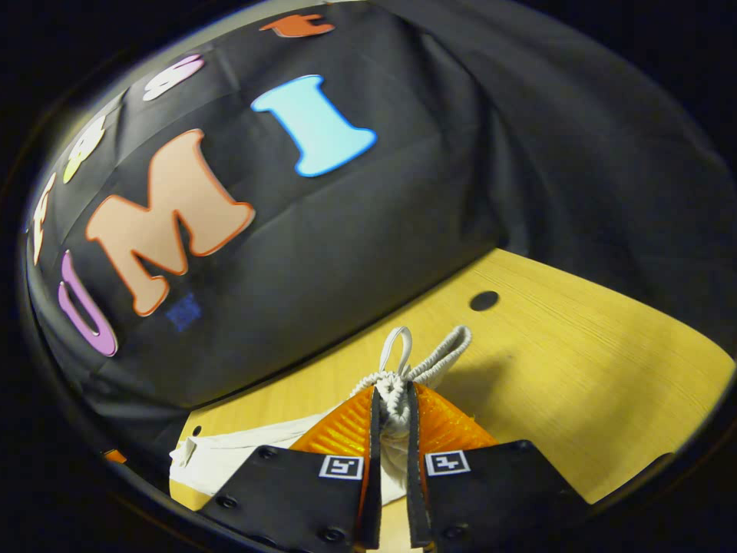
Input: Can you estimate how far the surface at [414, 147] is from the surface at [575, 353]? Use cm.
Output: Looks like 46.2 centimetres.
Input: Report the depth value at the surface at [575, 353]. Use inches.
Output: 7.7 inches from the camera.
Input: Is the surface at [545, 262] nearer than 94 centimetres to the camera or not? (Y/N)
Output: Y
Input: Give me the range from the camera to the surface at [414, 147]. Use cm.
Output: I'd estimate 40.5 centimetres.
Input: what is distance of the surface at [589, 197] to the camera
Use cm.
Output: Its depth is about 34.6 centimetres.
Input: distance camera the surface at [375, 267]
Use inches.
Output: Maybe 18.0 inches.
